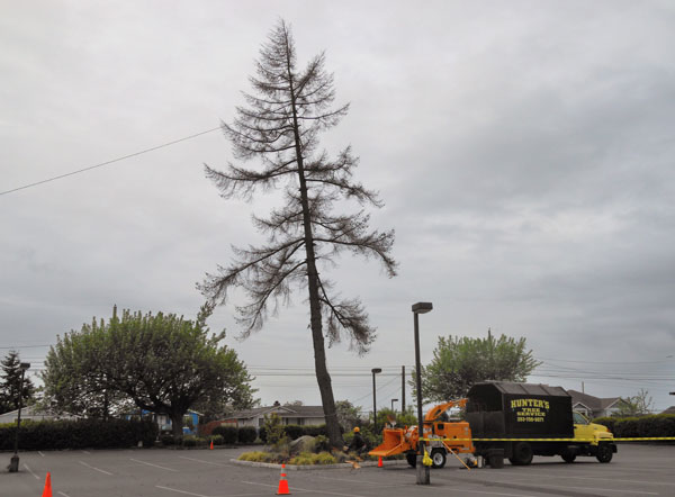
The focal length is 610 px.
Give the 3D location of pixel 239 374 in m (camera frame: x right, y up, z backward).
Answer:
(-8.21, -10.55, -51.03)

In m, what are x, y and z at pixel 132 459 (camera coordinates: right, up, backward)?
(-10.74, -11.04, -32.03)

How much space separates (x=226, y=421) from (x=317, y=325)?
46.0 m

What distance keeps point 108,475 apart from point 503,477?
13.9 metres

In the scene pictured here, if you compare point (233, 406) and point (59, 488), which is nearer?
point (59, 488)

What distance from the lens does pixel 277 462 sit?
24.7 meters

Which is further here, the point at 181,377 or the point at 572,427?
the point at 181,377

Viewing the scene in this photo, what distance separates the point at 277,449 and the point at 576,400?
2515 inches

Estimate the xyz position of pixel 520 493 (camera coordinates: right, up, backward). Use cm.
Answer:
(427, -571, -1429)

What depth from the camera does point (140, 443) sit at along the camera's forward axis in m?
46.5

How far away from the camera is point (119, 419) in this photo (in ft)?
152

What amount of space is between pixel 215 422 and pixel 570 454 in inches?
1657

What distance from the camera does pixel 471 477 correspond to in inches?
757

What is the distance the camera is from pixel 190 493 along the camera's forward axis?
15.5 metres

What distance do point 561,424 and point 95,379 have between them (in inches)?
1346

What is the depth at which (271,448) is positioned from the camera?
88.1ft

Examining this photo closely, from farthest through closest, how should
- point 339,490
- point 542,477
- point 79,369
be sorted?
point 79,369, point 542,477, point 339,490

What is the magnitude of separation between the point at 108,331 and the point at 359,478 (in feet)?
104

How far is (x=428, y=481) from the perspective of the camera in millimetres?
17078

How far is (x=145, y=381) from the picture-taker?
1806 inches

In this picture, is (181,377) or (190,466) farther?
(181,377)

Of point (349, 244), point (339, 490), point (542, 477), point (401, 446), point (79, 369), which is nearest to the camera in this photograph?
point (339, 490)

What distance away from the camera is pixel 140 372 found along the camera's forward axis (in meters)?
45.7
